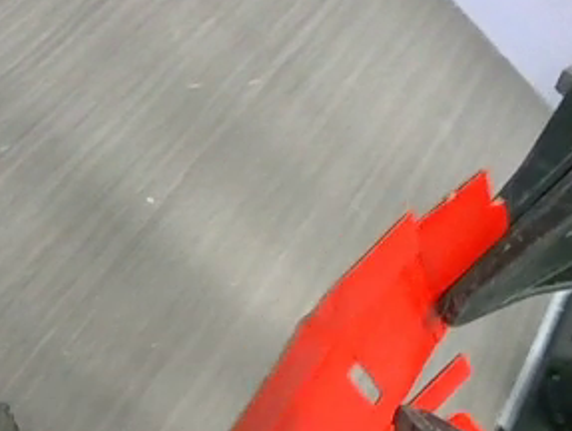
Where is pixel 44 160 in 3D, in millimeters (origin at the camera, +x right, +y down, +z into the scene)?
(-140, -32, 452)

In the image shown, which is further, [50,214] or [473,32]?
[473,32]

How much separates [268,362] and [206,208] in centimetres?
10.5

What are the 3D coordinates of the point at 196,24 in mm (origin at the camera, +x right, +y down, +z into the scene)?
(-63, -129, 555)

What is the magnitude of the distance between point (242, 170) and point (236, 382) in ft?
0.47

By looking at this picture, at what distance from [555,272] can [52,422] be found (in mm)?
275

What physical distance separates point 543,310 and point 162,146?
0.33 m

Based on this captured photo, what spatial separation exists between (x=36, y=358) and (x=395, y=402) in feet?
0.82

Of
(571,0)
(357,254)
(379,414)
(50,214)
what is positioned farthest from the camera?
(571,0)

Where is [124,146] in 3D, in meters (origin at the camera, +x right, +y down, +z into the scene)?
(-0.100, -0.042, 0.485)

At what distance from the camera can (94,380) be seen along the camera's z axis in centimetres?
41.5

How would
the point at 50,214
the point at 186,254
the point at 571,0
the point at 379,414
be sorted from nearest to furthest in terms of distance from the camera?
the point at 379,414 < the point at 50,214 < the point at 186,254 < the point at 571,0

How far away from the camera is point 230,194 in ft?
1.69

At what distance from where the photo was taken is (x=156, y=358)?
0.44 metres

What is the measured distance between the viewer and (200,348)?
0.46m

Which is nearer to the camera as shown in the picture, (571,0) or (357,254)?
(357,254)

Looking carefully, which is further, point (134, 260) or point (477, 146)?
point (477, 146)

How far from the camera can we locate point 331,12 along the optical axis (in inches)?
25.02

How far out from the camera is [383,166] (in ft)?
1.97

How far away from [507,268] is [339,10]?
466 mm

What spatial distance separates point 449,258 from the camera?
0.652ft

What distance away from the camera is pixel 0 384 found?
0.39 meters

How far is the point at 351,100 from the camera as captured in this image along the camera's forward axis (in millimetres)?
610
